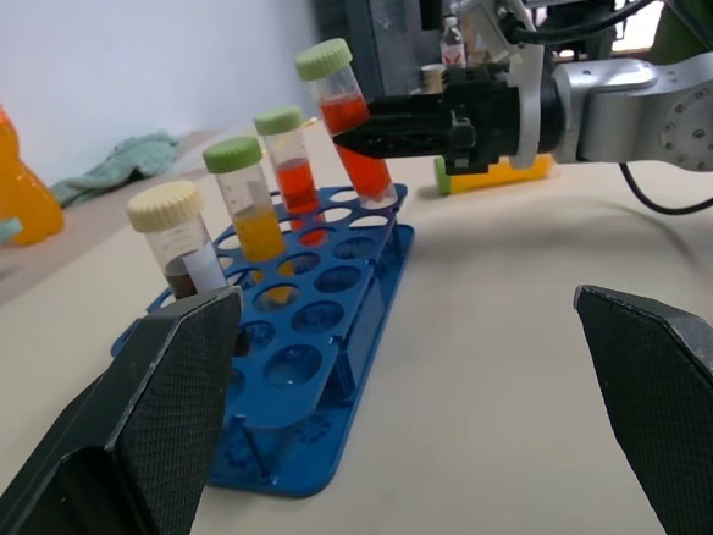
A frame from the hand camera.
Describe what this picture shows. A robot arm's gripper holds a capped tube of liquid at a rack with other capped tubes on a pale tabletop, with another gripper's dark fingers in the foreground.
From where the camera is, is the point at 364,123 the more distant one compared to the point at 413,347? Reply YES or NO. YES.
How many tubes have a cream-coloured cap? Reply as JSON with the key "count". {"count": 1}
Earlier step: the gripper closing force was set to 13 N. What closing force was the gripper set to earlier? The gripper closing force was set to 13 N.
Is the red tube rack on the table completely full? The rack is blue, and it isn't full.
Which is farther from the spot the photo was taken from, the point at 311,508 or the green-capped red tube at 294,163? The green-capped red tube at 294,163.
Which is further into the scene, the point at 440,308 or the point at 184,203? The point at 440,308.
